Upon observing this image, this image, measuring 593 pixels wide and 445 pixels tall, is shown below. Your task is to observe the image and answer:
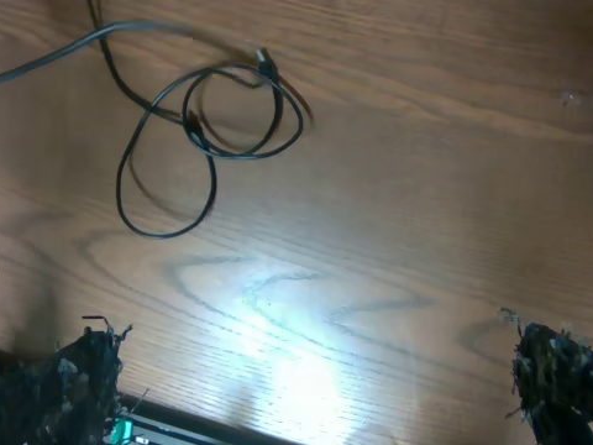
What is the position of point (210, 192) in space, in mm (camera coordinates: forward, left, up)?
(446, 94, 33)

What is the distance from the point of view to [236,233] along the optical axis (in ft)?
1.46

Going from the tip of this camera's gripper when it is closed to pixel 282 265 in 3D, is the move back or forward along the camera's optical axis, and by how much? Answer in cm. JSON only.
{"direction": "forward", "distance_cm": 34.4}

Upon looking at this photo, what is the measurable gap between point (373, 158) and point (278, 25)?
0.17 m

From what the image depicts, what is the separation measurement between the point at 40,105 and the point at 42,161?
0.212 ft

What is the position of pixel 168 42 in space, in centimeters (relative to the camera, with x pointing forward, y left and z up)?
(43.9, 13.9, 19.7)

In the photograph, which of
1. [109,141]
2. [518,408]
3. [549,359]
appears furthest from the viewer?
[109,141]

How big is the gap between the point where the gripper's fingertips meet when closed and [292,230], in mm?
340

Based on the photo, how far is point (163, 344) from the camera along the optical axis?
47.1 cm

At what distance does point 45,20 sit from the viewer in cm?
46.2

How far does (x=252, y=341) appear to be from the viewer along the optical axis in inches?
17.81

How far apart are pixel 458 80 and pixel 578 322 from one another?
27.0 cm

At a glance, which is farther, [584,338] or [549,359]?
[584,338]

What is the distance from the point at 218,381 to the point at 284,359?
85mm

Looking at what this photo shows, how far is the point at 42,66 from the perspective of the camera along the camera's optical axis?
0.47 metres

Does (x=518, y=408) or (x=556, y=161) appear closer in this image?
(x=556, y=161)

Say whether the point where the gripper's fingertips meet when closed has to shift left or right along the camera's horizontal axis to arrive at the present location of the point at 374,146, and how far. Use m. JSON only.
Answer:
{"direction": "right", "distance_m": 0.079}

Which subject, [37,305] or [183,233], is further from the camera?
[37,305]

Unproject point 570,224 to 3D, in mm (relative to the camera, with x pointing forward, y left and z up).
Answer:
(385, -270, -2)

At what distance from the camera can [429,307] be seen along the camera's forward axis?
1.364 feet

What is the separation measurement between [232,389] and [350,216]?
240mm

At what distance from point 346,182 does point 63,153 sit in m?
0.33

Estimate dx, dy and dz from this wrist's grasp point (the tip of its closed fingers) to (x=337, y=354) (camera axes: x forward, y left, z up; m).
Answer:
(0.342, -0.043, -0.109)

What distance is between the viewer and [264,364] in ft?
1.48

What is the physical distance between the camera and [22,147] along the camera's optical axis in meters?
0.48

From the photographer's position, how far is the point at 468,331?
411 mm

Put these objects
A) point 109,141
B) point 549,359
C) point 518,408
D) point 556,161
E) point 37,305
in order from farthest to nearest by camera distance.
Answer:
point 37,305 > point 109,141 > point 518,408 > point 556,161 > point 549,359
